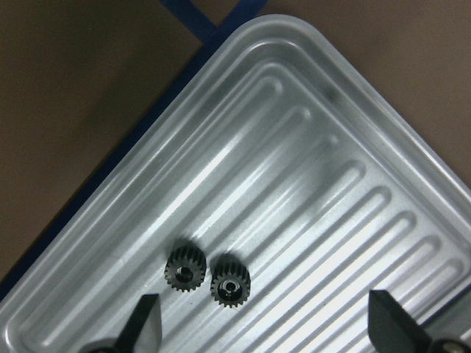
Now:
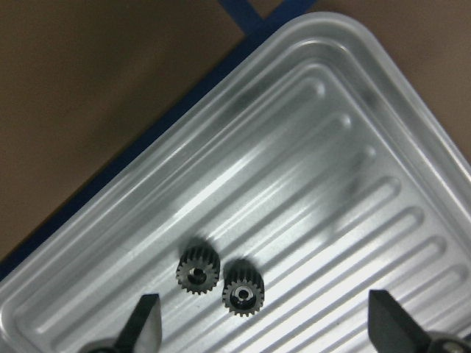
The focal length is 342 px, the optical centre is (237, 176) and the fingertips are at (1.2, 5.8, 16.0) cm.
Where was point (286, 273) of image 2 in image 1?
[270, 262]
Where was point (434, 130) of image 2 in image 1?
[387, 113]
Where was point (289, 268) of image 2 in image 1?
[272, 257]
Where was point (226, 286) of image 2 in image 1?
[213, 281]
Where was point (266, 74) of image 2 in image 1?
[226, 77]
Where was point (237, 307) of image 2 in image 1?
[226, 299]
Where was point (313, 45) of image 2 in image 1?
[266, 46]
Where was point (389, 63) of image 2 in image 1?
[337, 55]
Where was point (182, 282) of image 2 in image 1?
[171, 282]
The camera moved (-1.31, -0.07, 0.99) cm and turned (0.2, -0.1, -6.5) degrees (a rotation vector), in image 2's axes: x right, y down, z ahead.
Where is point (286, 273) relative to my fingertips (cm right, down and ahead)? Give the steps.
Same point in image 1: (270, 262)
Lens distortion: small
With the camera's turn undone = (270, 262) rotated by (-0.2, 0.1, 6.5) degrees = (261, 267)
Shift in x = 261 - 286 = -25 px
Pixels from centre = 261 - 237 = 24 px
Depth = (focal length * move right - pixels from centre * move ahead) / shift = (342 * (-1.31) - 24 * 0.99) / (-25) = (-448.02 - 23.76) / (-25) = -471.78 / (-25) = 18.9 cm
Right of the camera = (x - centre x) * depth / focal length = (286 - 237) * 18.9 / 342 = 2.7 cm
Down from the camera = (y - centre y) * depth / focal length = (273 - 176) * 18.9 / 342 = 5.4 cm
Offset = (right, down, depth) - fingertips = (2.7, 5.4, 18.9) - (1.2, 5.8, 16.0) = (1.5, -0.4, 2.9) cm
Between the fingers? no
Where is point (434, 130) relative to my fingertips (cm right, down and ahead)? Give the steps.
Same point in image 1: (387, 113)
Lens distortion: small
With the camera's turn undone = (387, 113) rotated by (-0.2, 0.1, 6.5) degrees = (394, 132)
Shift in x = 394 - 434 = -40 px
Pixels from centre = 394 - 237 = 157 px
Depth = (focal length * move right - pixels from centre * move ahead) / shift = (342 * (-1.31) - 157 * 0.99) / (-40) = (-448.02 - 155.43) / (-40) = -603.45 / (-40) = 15.1 cm
Right of the camera = (x - centre x) * depth / focal length = (434 - 237) * 15.1 / 342 = 8.7 cm
Down from the camera = (y - centre y) * depth / focal length = (130 - 176) * 15.1 / 342 = -2.0 cm
Offset = (right, down, depth) - fingertips = (8.7, -2.0, 15.1) - (1.2, 5.8, 16.0) = (7.5, -7.8, -0.9) cm
Between the fingers? no
